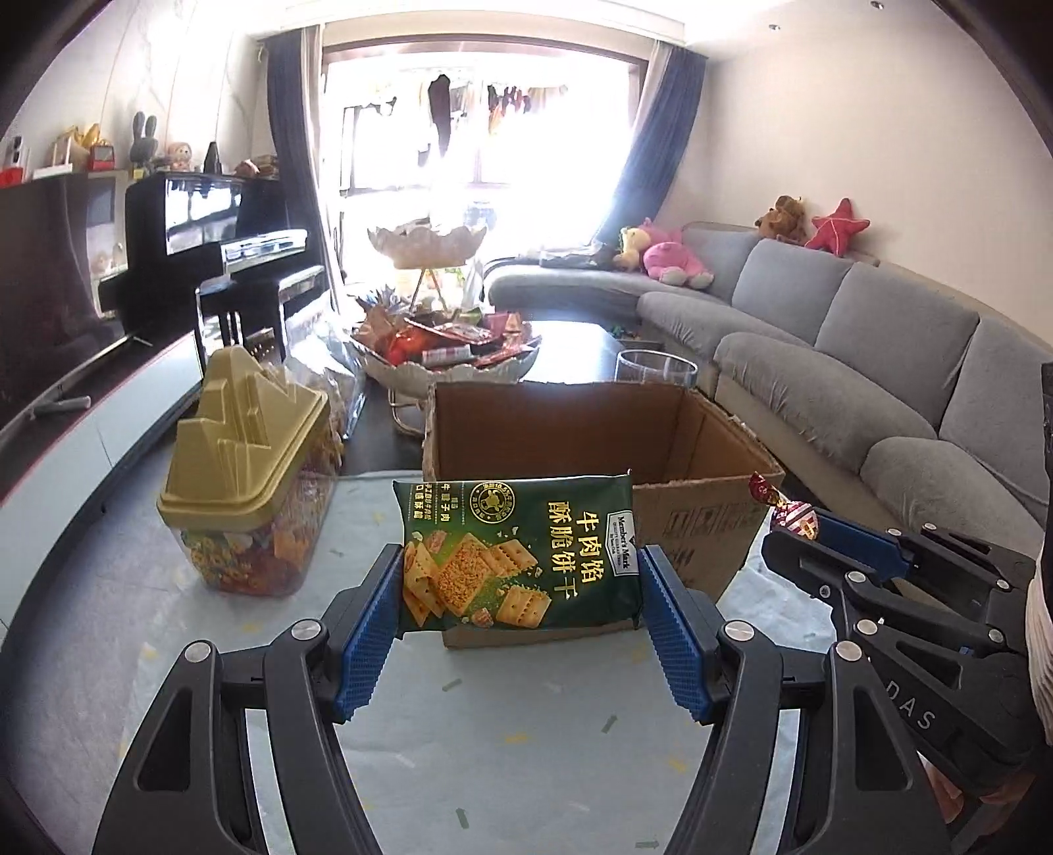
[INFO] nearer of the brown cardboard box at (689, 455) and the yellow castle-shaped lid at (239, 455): The yellow castle-shaped lid
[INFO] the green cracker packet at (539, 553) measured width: 2 inches
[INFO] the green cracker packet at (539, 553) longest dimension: 3 inches
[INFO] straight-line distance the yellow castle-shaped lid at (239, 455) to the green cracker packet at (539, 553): 10 inches
